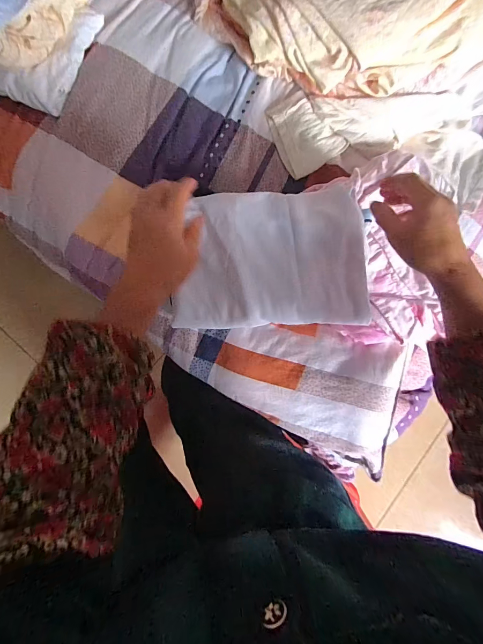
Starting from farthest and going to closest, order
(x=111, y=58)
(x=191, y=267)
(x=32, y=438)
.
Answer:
(x=111, y=58)
(x=191, y=267)
(x=32, y=438)

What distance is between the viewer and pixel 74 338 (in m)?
0.263

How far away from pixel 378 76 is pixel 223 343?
1.455ft

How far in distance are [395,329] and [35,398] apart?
0.425m

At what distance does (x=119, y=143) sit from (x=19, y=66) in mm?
165

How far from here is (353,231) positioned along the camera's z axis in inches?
16.09

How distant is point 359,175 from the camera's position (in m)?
0.440

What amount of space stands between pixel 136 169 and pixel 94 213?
0.309 ft

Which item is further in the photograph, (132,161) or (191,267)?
(132,161)

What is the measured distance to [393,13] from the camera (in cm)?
37.7

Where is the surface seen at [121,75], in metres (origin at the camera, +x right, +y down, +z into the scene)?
(-0.189, -0.389, 0.458)

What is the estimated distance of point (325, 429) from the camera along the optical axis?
426 millimetres

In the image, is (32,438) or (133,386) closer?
(32,438)

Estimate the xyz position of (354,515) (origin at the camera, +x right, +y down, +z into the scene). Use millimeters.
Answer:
(145, 246, 447)

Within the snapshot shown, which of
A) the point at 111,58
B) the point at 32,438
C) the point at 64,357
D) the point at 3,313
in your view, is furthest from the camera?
the point at 3,313

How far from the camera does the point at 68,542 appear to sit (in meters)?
0.212

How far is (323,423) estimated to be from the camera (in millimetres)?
425

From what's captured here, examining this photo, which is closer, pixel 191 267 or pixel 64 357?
pixel 64 357

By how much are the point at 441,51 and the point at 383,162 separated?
0.166 m

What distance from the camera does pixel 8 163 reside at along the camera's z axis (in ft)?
1.535

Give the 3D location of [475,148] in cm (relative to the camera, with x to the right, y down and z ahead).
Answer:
(38.8, -29.0, 50.6)

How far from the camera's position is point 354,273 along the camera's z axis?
0.420m

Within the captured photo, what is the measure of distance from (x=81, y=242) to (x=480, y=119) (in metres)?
0.702
